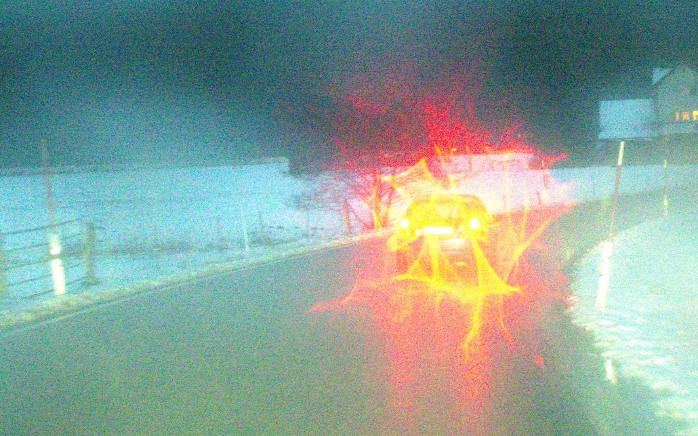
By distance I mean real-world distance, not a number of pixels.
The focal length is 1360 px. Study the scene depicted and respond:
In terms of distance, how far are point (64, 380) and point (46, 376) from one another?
0.40 m

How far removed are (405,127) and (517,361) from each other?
52.8 m

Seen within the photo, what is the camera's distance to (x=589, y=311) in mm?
18080

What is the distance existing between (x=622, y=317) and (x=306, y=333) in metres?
4.70

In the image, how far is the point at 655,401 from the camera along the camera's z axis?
1056 centimetres

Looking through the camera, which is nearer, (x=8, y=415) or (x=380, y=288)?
(x=8, y=415)

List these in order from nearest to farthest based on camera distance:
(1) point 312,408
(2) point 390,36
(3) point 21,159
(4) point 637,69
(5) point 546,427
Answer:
(5) point 546,427 < (1) point 312,408 < (4) point 637,69 < (3) point 21,159 < (2) point 390,36

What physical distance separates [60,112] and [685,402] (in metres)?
11.2

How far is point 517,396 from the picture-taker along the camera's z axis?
1065 centimetres

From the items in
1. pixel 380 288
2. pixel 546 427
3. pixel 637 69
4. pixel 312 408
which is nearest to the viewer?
pixel 546 427

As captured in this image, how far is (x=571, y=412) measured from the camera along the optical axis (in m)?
9.92

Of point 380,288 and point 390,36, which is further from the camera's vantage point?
point 390,36

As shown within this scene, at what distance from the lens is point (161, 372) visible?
1175 centimetres

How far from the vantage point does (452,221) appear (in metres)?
24.1

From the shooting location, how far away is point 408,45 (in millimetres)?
67905

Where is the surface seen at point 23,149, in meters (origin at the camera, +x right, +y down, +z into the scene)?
(-4.51, -0.95, 18.84)

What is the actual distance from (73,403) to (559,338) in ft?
21.3

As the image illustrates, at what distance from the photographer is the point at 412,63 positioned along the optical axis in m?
67.8

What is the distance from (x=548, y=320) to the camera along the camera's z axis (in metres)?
18.1

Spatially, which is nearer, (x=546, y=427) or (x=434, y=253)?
(x=546, y=427)

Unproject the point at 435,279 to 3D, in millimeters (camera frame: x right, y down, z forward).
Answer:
(1534, 1088, 24223)

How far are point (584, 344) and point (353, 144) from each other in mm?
50877

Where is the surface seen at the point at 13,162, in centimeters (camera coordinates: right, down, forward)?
(-465, -76, 1879)
